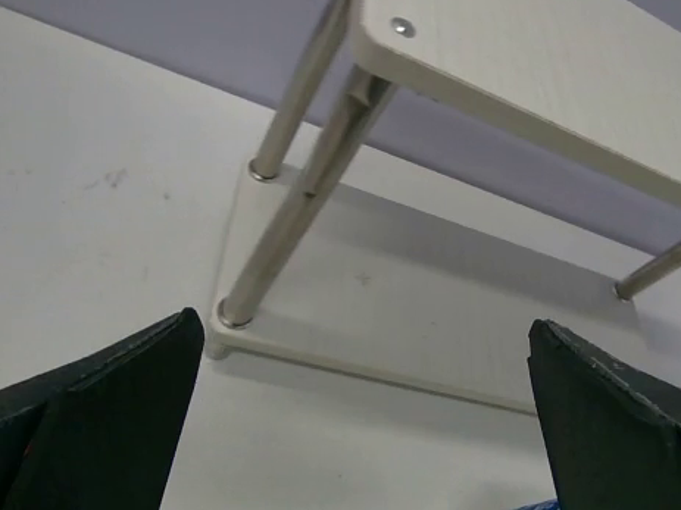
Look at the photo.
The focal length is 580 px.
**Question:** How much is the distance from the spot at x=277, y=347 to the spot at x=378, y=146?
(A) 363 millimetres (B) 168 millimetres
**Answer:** A

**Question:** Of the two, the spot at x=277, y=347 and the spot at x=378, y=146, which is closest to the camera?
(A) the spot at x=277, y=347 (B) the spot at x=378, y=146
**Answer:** A

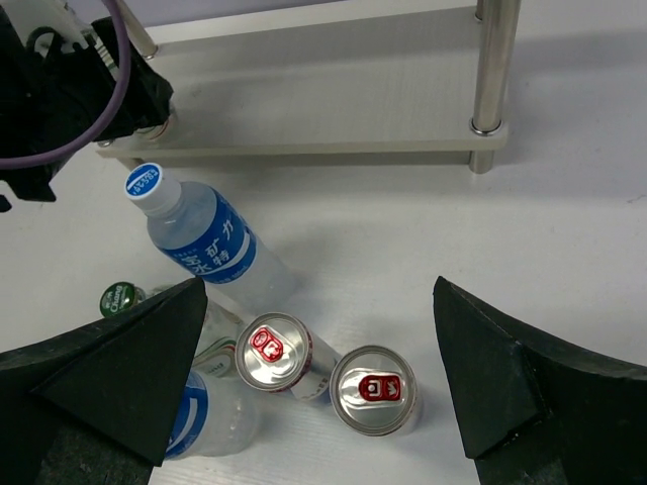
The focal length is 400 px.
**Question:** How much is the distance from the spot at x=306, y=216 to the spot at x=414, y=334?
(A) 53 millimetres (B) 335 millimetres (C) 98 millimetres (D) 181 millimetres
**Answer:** D

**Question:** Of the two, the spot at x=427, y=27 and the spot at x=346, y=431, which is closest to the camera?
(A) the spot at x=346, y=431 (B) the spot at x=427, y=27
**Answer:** A

